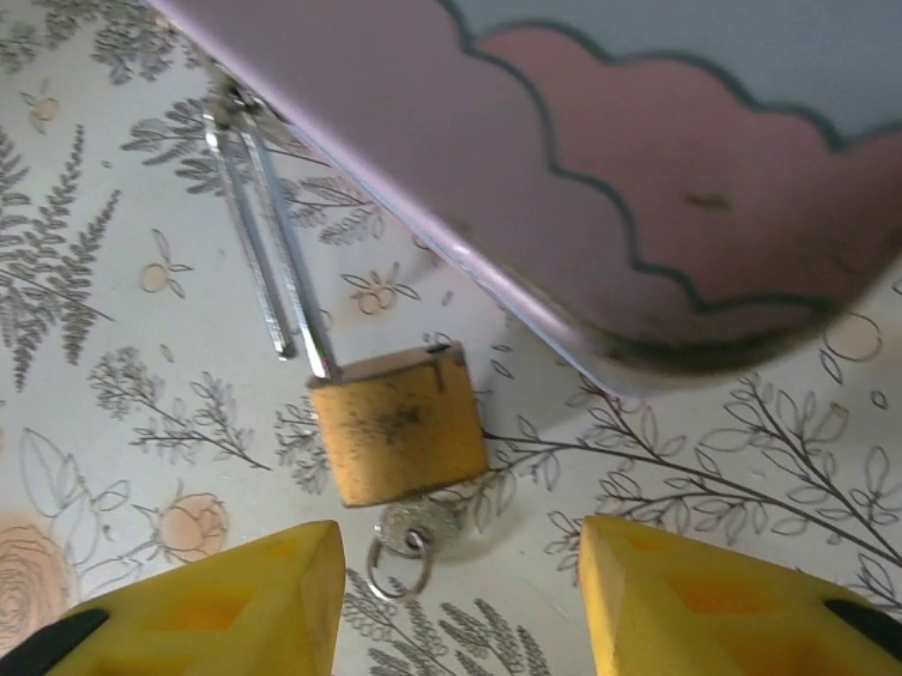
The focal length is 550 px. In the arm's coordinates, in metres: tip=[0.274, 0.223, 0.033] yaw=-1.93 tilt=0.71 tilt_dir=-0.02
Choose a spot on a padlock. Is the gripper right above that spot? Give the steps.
Padlock: pixel (399, 423)
Going straight down, the gripper lands at: (487, 532)
Offset right in the picture ≈ -0.011 m
Offset up in the picture ≈ 0.021 m
Picture right, in the arm's axes = (cos(yaw), sin(yaw)) = (cos(-1.93), sin(-1.93)) = (-0.352, -0.936)
Picture up, in the arm's axes = (-sin(yaw), cos(yaw)) = (0.936, -0.352)
Move = offset right × picture right + offset up × picture up = -0.011 × (-0.352, -0.936) + 0.021 × (0.936, -0.352) = (0.024, 0.003) m
Goal = tip + move = (0.274, 0.223) + (0.024, 0.003) = (0.298, 0.226) m
Length of the move = √(0.024² + 0.003²) = 0.024 m
Lined up (within 0.02 m)? 0.024 ≥ 0.02, so no
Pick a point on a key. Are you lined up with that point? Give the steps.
Key: pixel (402, 542)
Going straight down, the gripper lands at: (487, 532)
Offset right in the picture ≈ -0.019 m
Offset up in the picture ≈ -0.002 m
Picture right, in the arm's axes = (cos(yaw), sin(yaw)) = (cos(-1.93), sin(-1.93)) = (-0.352, -0.936)
Picture up, in the arm's axes = (-sin(yaw), cos(yaw)) = (0.936, -0.352)
Move = offset right × picture right + offset up × picture up = -0.019 × (-0.352, -0.936) + (-0.002) × (0.936, -0.352) = (0.005, 0.018) m
Goal = tip + move = (0.274, 0.223) + (0.005, 0.018) = (0.279, 0.241) m
Length of the move = √(0.005² + 0.018²) = 0.019 m
Lined up (within 0.02 m)? 0.019 < 0.02, so yes
